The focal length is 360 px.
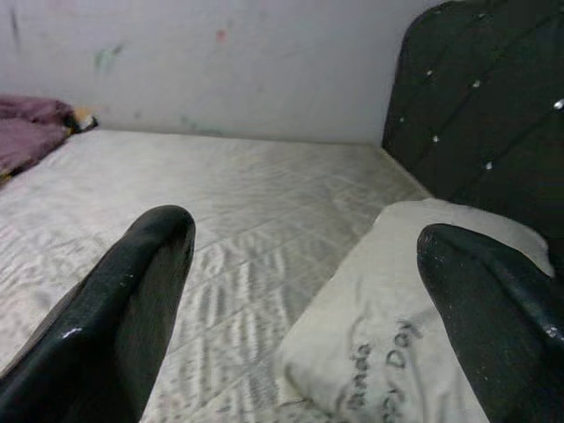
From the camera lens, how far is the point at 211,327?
58.1cm

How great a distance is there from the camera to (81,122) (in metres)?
1.368

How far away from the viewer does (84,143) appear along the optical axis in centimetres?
127.9

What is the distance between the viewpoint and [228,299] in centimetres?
64.2

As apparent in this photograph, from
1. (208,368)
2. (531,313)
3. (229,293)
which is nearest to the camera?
(531,313)

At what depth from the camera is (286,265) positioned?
74.7 centimetres

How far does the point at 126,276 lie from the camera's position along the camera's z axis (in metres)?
0.065

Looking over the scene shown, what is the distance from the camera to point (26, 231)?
2.546 ft

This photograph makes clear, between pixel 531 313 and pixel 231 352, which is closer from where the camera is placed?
pixel 531 313

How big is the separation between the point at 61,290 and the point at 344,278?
490 millimetres

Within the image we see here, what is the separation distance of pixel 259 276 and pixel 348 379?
326mm

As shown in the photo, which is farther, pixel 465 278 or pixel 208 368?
pixel 208 368

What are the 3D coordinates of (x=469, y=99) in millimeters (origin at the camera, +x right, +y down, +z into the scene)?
(496, -299, 956)

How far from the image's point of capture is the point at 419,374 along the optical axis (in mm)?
393

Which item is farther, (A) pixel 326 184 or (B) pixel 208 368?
(A) pixel 326 184

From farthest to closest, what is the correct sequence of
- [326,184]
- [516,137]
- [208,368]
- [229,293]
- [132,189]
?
[326,184]
[132,189]
[516,137]
[229,293]
[208,368]

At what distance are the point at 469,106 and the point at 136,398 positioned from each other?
1077 mm

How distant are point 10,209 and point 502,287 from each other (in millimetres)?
1051

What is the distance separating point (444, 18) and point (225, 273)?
40.75 inches

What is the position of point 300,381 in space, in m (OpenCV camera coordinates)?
(0.021, 0.218, 0.455)

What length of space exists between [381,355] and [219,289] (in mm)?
342

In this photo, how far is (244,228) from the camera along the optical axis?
86.2 cm

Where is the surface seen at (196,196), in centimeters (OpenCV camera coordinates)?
(-24.4, -3.7, 98.4)
